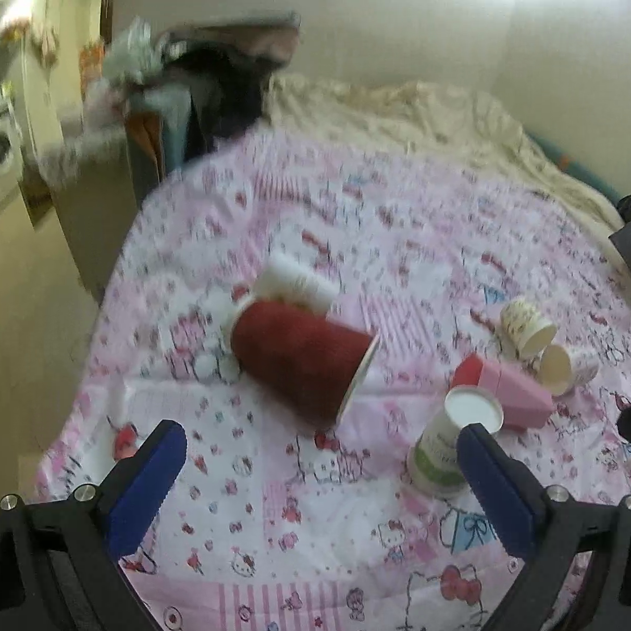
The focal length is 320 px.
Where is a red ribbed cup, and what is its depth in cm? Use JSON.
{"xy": [305, 357], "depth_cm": 25.3}
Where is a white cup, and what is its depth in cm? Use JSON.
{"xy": [525, 326], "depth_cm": 36.4}
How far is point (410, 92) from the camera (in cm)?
112.8
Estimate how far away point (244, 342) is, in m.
0.274
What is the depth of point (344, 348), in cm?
25.1
